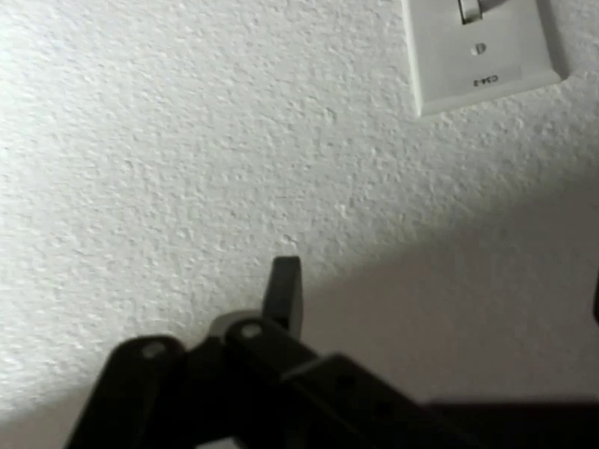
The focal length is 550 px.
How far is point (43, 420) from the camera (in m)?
0.29
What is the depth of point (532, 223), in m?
0.25
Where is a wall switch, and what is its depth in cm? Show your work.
Location: (478, 31)
Edge pixels: (406, 35), (554, 17)
Size in pixels = √((554 − 406)² + (35 − 17)²) = 149 px
Real size ≈ 7.6 cm
Depth = focal length × real size ÷ size in pixels = 550 × 7.6 ÷ 149 = 28.1 cm
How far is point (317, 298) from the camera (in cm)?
26.8
